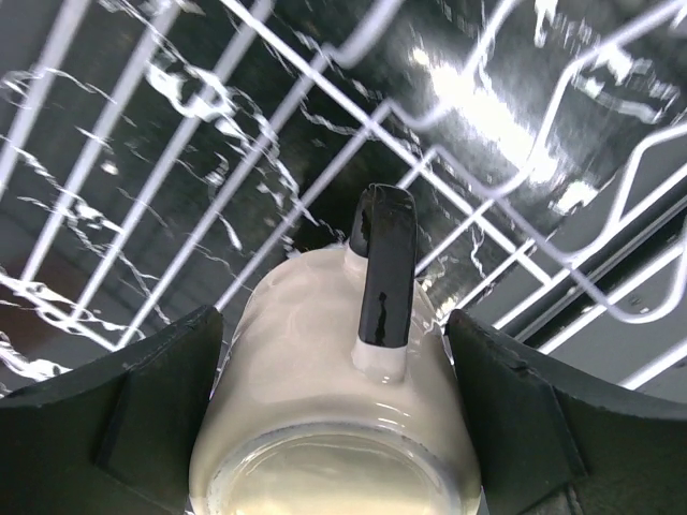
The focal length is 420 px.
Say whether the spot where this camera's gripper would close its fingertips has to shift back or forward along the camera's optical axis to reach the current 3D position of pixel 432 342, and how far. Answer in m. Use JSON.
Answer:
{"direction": "back", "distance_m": 0.026}

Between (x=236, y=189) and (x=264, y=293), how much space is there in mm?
96

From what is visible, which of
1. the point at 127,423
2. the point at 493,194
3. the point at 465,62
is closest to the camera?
the point at 127,423

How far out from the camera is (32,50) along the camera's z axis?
0.200 meters

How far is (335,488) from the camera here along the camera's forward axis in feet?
0.325

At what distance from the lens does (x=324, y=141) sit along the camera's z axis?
0.661 feet

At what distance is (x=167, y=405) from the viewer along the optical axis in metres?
0.100

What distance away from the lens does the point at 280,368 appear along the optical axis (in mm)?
104

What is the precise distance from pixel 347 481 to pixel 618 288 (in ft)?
0.607

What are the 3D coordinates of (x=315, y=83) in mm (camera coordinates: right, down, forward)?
(-14, -82, 192)

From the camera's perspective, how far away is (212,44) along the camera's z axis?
0.625ft

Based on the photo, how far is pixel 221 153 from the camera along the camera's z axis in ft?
0.687

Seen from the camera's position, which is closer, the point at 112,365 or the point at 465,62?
the point at 112,365

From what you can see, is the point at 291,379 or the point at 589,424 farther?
the point at 291,379

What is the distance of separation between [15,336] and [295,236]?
8.00 inches

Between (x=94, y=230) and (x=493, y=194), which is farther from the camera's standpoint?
(x=94, y=230)

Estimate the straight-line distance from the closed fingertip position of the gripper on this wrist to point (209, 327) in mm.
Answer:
44

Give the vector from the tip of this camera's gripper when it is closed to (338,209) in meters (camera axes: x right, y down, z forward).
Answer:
(-0.001, -0.046, 0.064)

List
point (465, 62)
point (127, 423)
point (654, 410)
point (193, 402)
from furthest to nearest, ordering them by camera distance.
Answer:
point (465, 62) → point (193, 402) → point (127, 423) → point (654, 410)

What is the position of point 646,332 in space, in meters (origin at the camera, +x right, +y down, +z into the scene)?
(0.160, 0.037, 0.219)

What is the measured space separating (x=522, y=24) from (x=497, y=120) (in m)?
0.039

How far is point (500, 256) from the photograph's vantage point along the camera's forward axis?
0.214 meters

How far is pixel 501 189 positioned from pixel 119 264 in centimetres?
21.2

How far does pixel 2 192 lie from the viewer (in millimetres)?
230

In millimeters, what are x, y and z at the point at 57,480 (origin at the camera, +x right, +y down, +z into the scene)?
(-44, 34, 64)

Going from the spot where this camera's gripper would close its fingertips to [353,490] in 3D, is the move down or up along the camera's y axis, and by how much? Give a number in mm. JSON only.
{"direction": "down", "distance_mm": 35}

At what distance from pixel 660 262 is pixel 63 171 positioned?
31.2 cm
